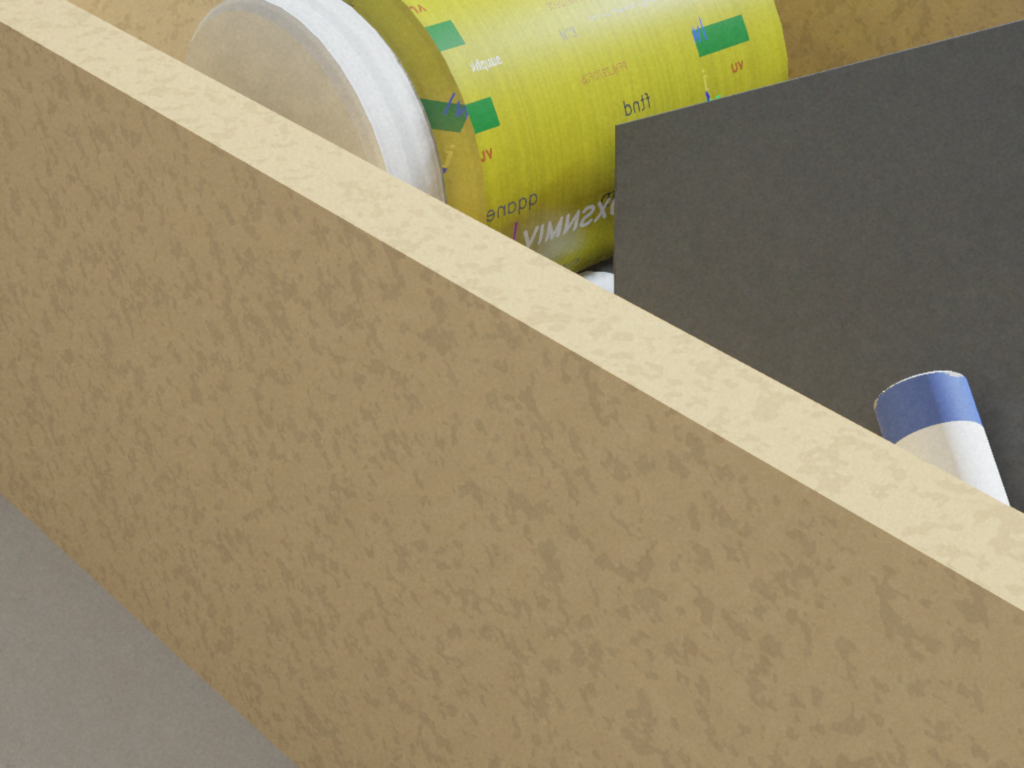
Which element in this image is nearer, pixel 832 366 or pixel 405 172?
pixel 832 366

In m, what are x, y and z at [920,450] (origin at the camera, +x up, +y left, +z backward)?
(-0.010, -0.059, -0.256)

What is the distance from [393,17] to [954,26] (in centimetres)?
13.7

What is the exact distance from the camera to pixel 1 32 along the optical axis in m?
0.308

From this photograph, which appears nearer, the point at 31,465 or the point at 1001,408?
the point at 1001,408

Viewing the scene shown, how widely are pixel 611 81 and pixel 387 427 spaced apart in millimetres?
103

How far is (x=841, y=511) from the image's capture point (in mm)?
191

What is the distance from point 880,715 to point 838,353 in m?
0.096

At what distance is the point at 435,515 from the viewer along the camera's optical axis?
25.5 centimetres

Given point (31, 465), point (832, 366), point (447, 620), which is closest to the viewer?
point (447, 620)

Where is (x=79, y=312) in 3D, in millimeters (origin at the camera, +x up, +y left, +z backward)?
(13, 80, -325)

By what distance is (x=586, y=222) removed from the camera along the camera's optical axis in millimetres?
337

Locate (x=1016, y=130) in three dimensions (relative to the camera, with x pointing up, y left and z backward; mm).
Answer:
(41, -82, -287)

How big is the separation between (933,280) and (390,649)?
0.105 m

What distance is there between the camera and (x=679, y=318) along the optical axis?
0.301 m

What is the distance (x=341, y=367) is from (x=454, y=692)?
2.08 inches

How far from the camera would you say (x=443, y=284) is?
233 millimetres

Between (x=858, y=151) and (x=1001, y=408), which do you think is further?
(x=858, y=151)

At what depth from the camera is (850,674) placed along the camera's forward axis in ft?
0.654

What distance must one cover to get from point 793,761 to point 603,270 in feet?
0.504

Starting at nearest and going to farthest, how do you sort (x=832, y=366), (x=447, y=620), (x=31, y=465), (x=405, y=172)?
1. (x=447, y=620)
2. (x=832, y=366)
3. (x=405, y=172)
4. (x=31, y=465)

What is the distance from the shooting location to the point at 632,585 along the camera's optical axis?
0.225 meters

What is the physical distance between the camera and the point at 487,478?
0.792ft
